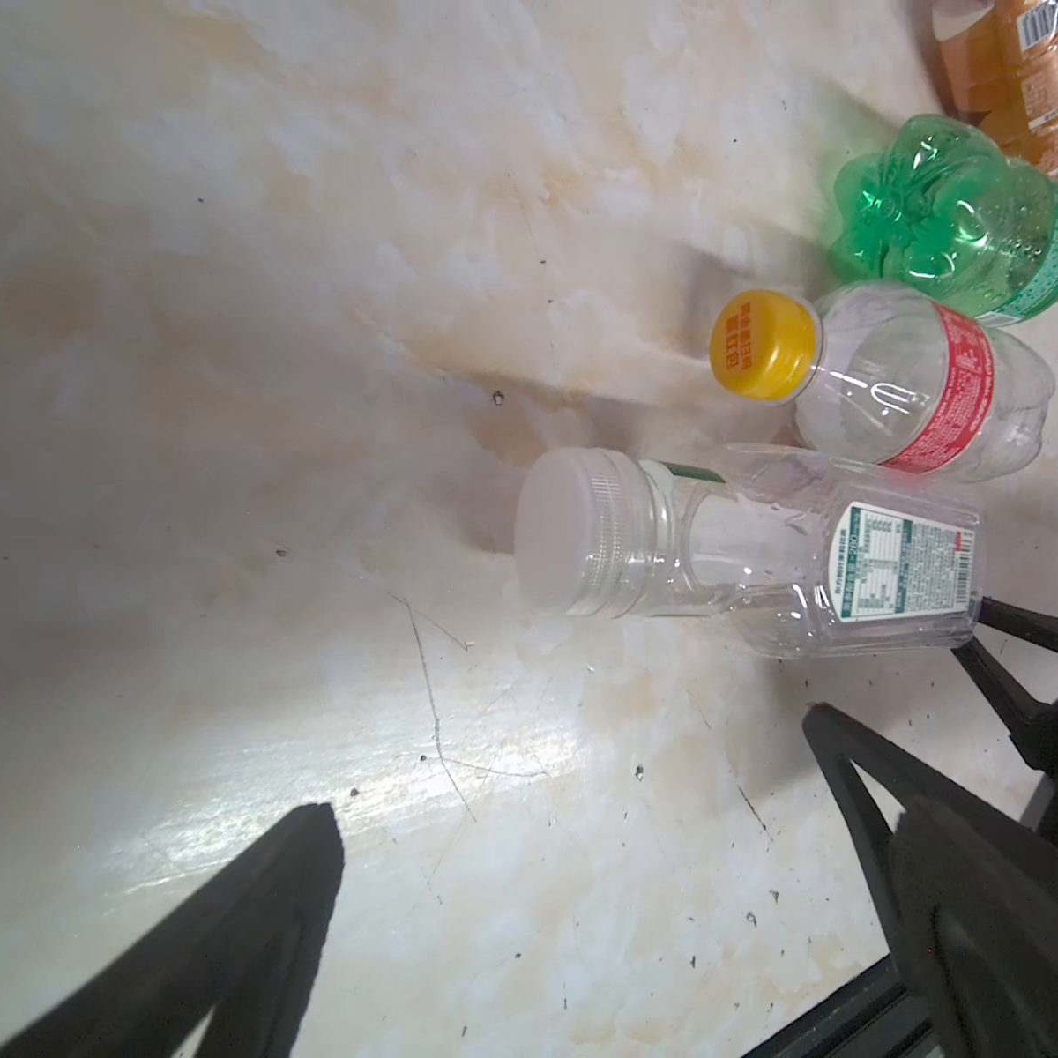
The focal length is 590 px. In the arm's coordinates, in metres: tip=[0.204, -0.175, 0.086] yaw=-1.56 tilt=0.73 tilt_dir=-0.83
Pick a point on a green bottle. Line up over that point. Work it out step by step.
Green bottle: pixel (964, 219)
Going straight down, the gripper lands at: (440, 703)
Gap right in the picture ≈ 0.172 m
Gap up in the picture ≈ 0.145 m
Picture right, in the arm's axes = (cos(yaw), sin(yaw)) = (cos(-1.56), sin(-1.56)) = (0.011, -1.000)
Picture up, in the arm's axes = (-sin(yaw), cos(yaw)) = (1.000, 0.011)
Move = gap right * picture right + gap up * picture up = 0.172 * (0.011, -1.000) + 0.145 * (1.000, 0.011) = (0.147, -0.170) m
Goal = tip + move = (0.204, -0.175) + (0.147, -0.170) = (0.351, -0.345) m
Length of the move = sqrt(0.147^2 + (-0.170)^2) = 0.225 m
Lined up before the move (within 0.02 m)? 0.225 >= 0.02, so no
